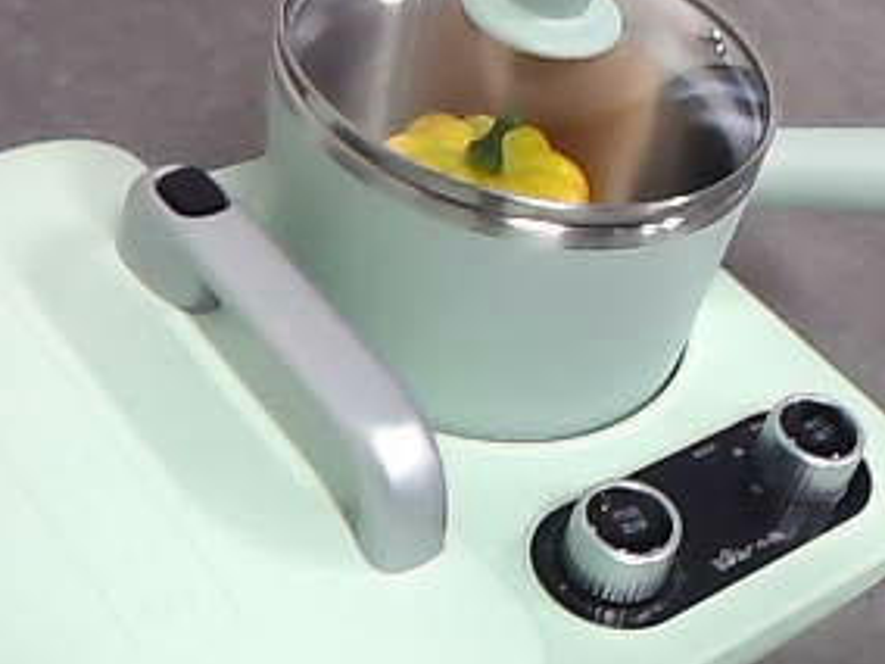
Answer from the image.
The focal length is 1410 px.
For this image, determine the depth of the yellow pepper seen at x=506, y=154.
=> 446 mm
